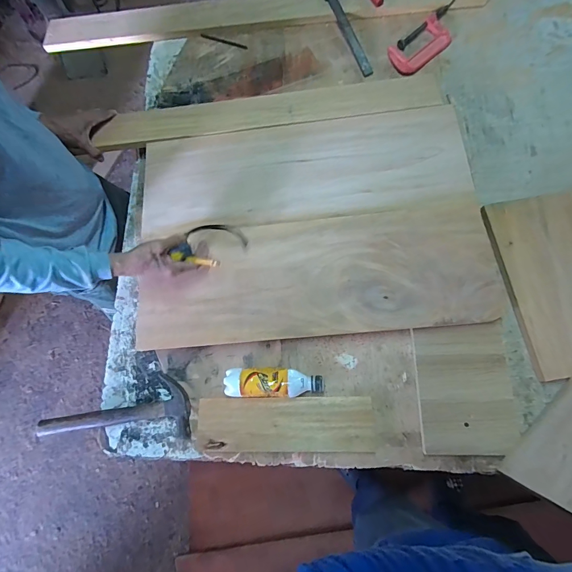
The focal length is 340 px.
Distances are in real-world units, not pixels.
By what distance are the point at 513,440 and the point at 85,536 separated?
172.9 cm

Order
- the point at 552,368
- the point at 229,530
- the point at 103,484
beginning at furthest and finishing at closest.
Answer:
the point at 103,484, the point at 229,530, the point at 552,368

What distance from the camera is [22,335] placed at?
1731 millimetres

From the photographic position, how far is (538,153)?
0.786m

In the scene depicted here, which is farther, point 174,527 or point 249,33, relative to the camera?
point 174,527

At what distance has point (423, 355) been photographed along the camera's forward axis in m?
0.675

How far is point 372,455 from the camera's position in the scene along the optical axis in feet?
2.142

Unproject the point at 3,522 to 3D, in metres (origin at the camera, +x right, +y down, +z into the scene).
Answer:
(-1.271, 1.064, 1.539)

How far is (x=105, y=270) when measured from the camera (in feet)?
2.006

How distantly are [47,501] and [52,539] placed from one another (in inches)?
6.12

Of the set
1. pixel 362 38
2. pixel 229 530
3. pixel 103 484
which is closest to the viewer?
pixel 362 38

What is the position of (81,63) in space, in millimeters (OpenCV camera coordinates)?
(-1209, -1313, 2026)

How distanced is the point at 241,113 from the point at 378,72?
372 mm

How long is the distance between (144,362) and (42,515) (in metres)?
1.387

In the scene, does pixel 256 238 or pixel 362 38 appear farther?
pixel 362 38

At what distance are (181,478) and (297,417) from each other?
112.5 centimetres

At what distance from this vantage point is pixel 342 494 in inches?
55.07

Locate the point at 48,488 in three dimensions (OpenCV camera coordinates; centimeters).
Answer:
(-106.5, 90.7, 153.7)

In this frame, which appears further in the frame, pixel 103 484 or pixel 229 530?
pixel 103 484

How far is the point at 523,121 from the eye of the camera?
0.812 metres

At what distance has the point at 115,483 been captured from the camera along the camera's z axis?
4.873 ft

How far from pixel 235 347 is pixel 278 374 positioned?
0.125m

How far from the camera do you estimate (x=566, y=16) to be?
0.882 meters
